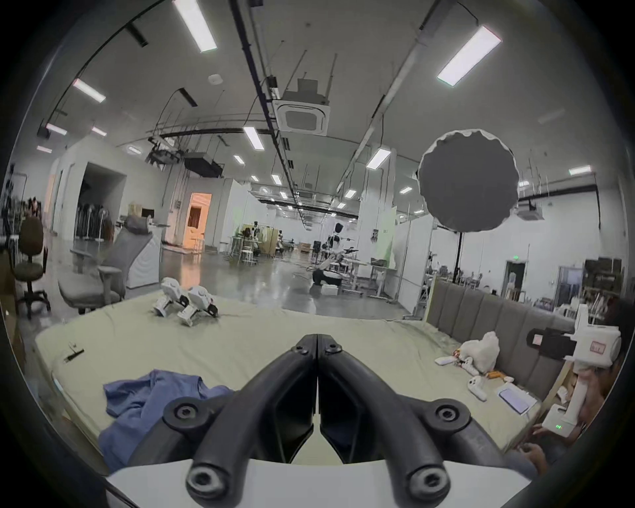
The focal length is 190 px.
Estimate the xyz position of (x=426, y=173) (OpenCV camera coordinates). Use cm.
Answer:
(80.6, -59.7, 115.6)

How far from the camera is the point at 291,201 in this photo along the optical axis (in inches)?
325.77

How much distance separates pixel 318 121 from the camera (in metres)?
2.993

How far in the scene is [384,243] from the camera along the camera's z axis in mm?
4333

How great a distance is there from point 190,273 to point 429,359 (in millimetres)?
4042

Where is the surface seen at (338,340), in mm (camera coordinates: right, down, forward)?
(103, 442, 894)

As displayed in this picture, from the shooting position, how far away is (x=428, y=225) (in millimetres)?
2784

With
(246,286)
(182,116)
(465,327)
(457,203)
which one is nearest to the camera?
(465,327)

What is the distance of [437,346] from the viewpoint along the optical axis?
2.791 ft

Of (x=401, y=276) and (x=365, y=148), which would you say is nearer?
(x=401, y=276)

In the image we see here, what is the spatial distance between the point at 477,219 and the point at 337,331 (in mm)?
1340

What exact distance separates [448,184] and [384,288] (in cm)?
380.4

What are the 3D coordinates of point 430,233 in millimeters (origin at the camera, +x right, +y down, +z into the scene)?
(1823, -336, 2682)

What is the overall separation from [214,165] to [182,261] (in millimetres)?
4126

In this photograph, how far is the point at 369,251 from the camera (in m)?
6.207

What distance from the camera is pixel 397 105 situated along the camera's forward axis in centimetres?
387.5

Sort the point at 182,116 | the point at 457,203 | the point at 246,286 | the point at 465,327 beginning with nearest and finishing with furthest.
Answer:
the point at 465,327 → the point at 457,203 → the point at 246,286 → the point at 182,116

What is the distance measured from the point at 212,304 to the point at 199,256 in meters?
5.434

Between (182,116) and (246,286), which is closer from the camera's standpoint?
(246,286)

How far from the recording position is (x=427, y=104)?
340.5cm

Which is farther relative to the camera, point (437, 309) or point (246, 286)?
point (246, 286)

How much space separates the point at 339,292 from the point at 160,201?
7440mm

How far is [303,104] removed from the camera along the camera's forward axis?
2558 millimetres
